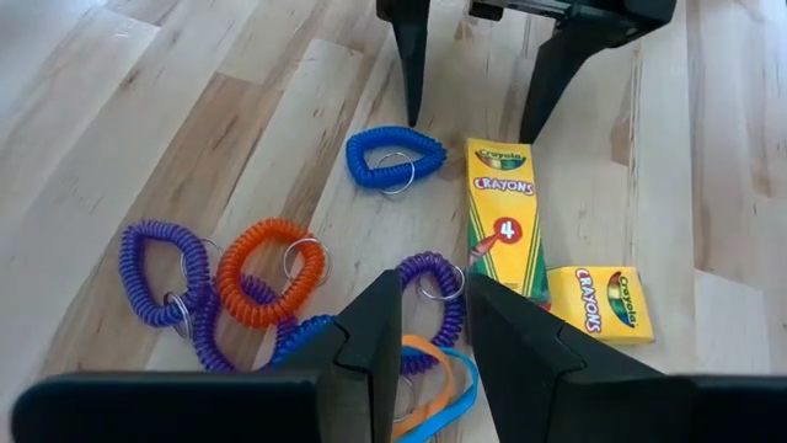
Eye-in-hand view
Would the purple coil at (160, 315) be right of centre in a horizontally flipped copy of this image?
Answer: Yes
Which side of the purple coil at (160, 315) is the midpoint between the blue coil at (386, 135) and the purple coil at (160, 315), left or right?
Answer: Right
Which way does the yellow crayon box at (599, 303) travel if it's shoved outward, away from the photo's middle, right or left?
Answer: Right
